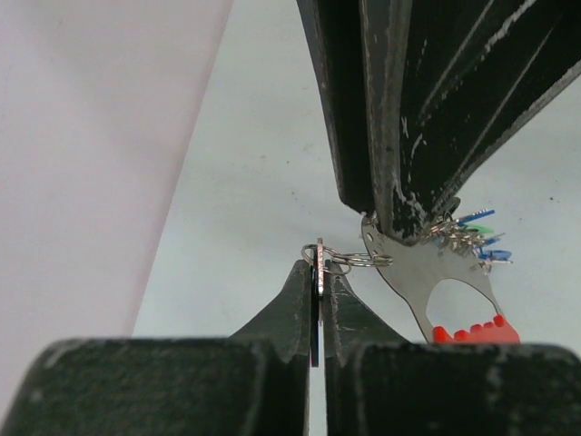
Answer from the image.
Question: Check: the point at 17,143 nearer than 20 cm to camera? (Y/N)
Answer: N

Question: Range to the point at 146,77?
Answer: 63.2 cm, roughly.

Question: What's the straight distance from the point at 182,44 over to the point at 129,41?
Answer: Looks like 8.7 cm.

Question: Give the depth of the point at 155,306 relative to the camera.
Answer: 69.5 cm, roughly.

